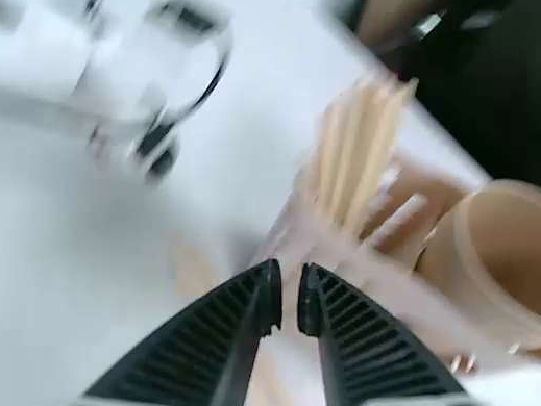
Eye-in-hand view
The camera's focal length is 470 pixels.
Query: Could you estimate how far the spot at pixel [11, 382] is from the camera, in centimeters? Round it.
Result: 29 cm, roughly.
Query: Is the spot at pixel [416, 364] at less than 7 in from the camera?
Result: yes
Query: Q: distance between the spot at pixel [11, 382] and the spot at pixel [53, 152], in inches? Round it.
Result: Roughly 7 in.
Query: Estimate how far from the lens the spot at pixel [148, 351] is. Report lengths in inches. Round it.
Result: Estimated at 4 in.
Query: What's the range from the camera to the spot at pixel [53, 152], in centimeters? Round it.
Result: Roughly 37 cm.
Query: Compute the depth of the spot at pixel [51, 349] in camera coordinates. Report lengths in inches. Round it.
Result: Maybe 12 in.
